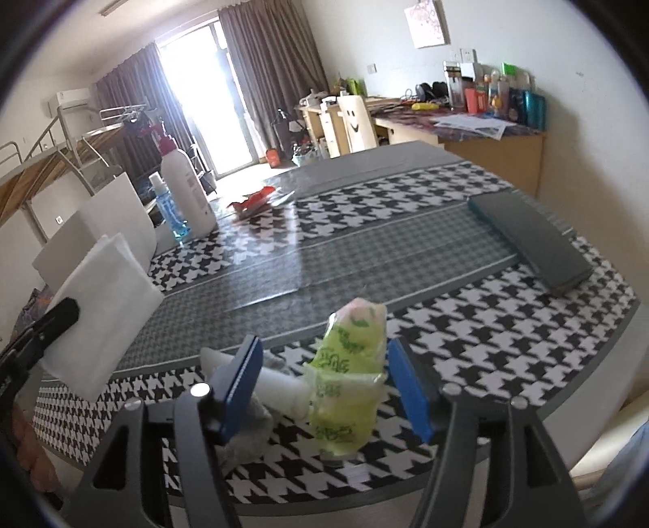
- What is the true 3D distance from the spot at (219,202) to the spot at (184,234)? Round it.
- ~11 cm
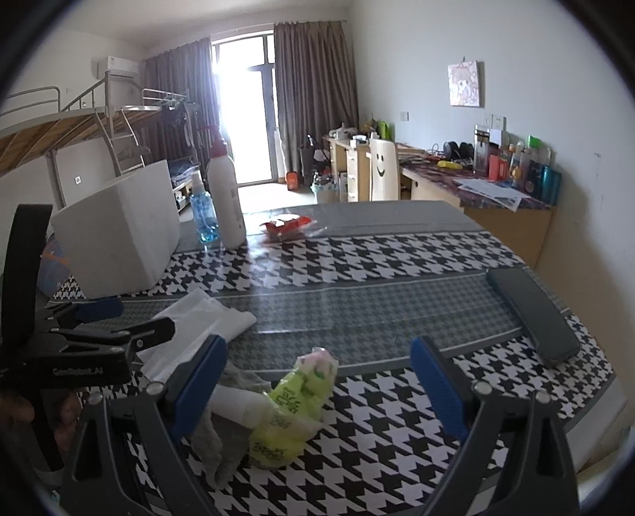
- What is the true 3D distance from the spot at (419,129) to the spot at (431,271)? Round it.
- ~186 cm
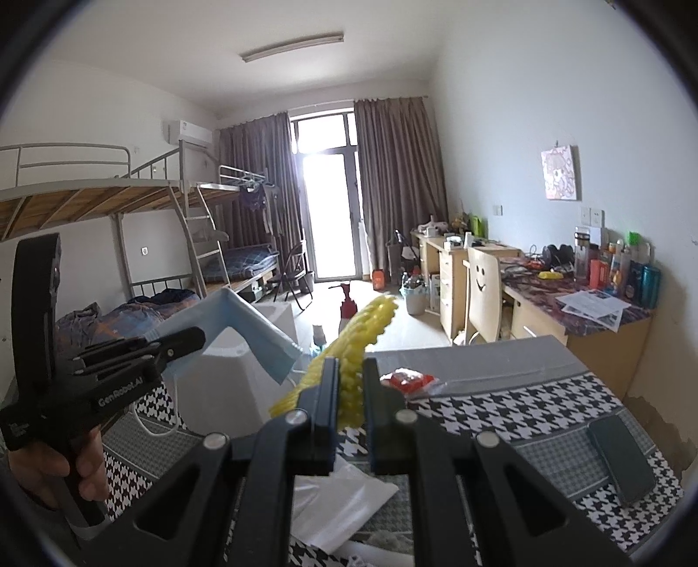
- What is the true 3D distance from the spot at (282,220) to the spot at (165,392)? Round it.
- ~355 cm
